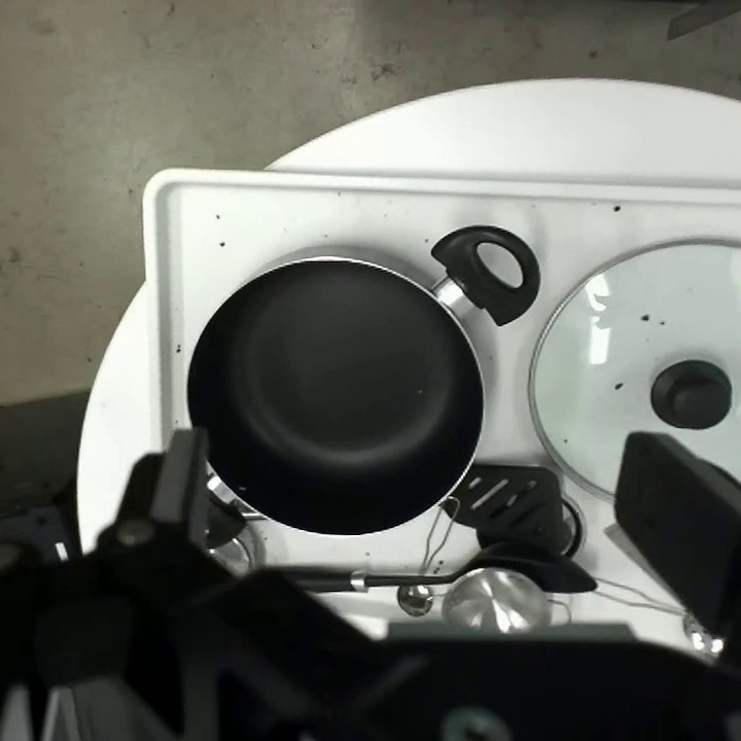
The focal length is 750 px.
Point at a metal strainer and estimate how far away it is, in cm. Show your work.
Position in the image: (496, 600)
Opposite edges: (445, 595), (551, 605)
Apparent size = √((551 - 445)² + (605 - 595)²) = 106 px
Real size ≈ 10.1 cm
Depth = focal length · real size / apparent size = 750 · 10.1 / 106 = 71.5 cm
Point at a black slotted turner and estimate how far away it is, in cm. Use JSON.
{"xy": [519, 504], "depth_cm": 69.8}
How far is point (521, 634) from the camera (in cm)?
10.0
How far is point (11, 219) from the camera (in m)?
1.63
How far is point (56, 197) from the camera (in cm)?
158.8
